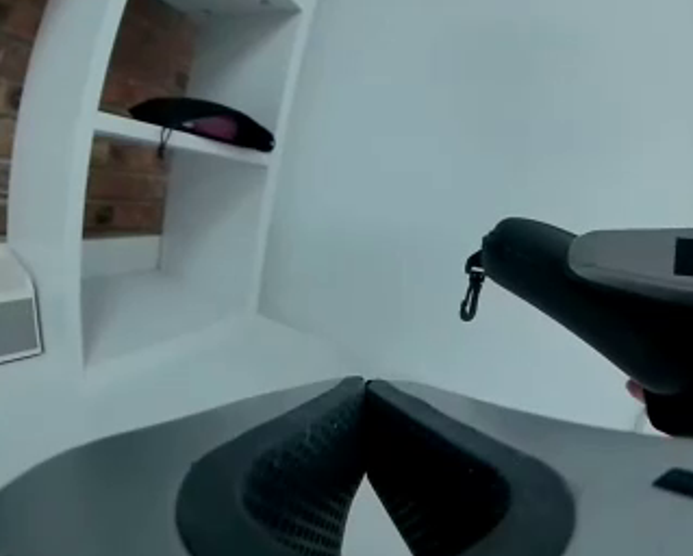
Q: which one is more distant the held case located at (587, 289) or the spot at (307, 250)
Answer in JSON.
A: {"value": "spot at (307, 250)"}
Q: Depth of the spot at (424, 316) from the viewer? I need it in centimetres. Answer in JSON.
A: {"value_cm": 59.3}
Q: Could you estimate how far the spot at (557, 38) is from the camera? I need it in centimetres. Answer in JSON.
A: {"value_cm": 41.4}
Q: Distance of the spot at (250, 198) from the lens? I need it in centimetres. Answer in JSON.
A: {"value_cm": 46.9}
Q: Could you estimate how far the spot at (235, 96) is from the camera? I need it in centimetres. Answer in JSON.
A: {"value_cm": 45.3}
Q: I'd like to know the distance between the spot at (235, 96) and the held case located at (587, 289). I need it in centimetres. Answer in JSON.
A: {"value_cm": 51.9}
